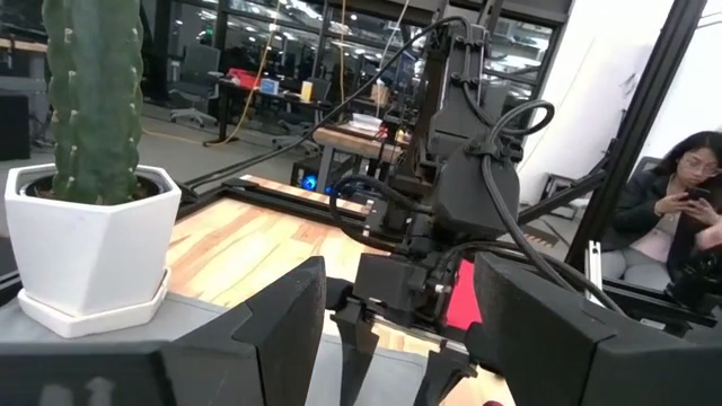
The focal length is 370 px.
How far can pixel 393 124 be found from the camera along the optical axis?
7.174 feet

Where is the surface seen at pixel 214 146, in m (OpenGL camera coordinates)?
(-1.746, 0.709, -4.248)

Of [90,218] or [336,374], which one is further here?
[336,374]

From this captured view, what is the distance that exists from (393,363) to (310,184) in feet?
7.304

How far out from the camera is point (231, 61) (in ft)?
15.792

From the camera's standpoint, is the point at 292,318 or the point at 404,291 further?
the point at 404,291

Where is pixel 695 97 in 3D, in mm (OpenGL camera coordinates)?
(2836, 938, -3101)

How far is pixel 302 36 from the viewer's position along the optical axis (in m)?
4.659

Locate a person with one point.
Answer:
(677, 214)

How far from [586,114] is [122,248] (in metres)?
4.937

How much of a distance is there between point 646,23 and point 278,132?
14.139 feet

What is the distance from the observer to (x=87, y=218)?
0.986 feet

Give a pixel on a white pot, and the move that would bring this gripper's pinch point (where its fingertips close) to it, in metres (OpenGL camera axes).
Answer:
[84, 248], offset (-0.252, -0.017, -0.202)

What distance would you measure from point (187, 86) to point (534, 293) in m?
5.643

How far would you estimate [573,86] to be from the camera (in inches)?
167.25

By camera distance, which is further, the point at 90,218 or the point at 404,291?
the point at 90,218

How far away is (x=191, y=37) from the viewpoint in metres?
4.800

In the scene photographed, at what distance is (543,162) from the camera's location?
4554mm

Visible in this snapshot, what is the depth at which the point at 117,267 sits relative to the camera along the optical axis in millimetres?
335
